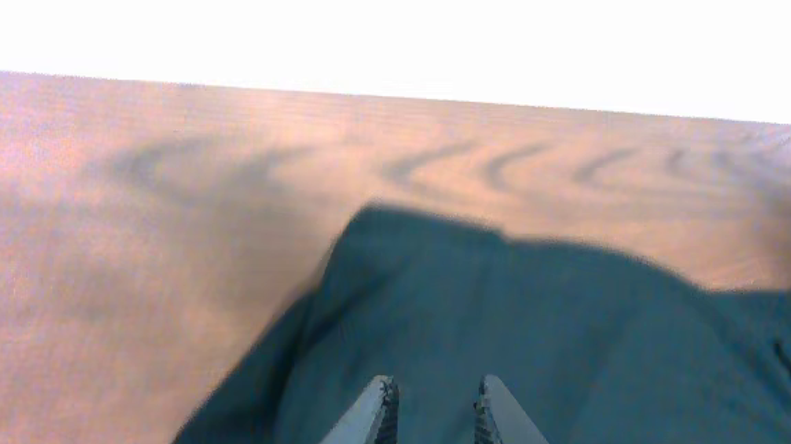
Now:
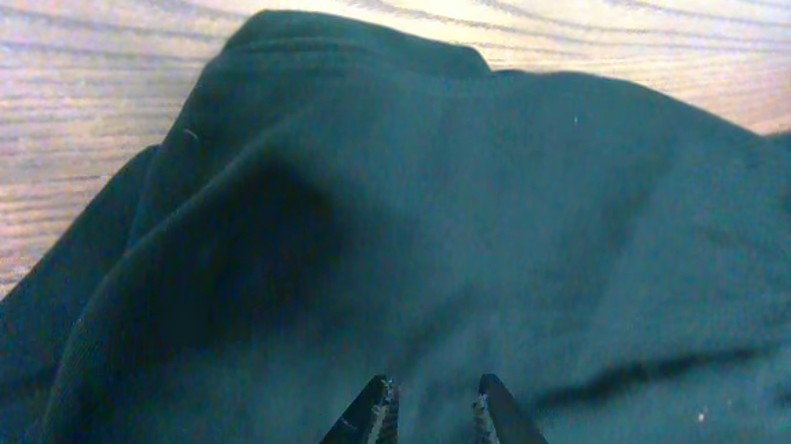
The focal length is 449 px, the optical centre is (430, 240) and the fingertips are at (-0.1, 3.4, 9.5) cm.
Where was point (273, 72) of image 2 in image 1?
[377, 243]
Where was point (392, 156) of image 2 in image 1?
[448, 295]
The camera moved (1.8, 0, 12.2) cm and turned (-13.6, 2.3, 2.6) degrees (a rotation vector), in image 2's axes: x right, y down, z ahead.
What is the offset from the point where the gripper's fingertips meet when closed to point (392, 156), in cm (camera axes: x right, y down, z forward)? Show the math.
Same point in image 1: (448, 295)
Lens distortion: small
With the camera's turn undone = (448, 295) rotated by (13.6, -2.3, -2.6) degrees = (430, 187)
Parallax in x = 430 − 392 = 38 px
Pixels from centre = 430 − 430 = 0 px
Depth = (focal length × move right − pixels from centre × move ahead) / parallax = (449 × 1.8 − 0 × 12.2) / 38 = (808.2 − 0) / 38 = 808.2 / 38 = 21.3 cm
Right of the camera = (x − centre x) × depth / focal length = (392 − 430) × 21.3 / 449 = -1.8 cm
Down from the camera = (y − centre y) × depth / focal length = (156 − 240) × 21.3 / 449 = -4.0 cm
Offset = (right, down, depth) − fingertips = (-1.8, -4.0, 21.3) − (-0.1, 3.4, 9.5) = (-1.7, -7.4, 11.8) cm
Between the fingers? no
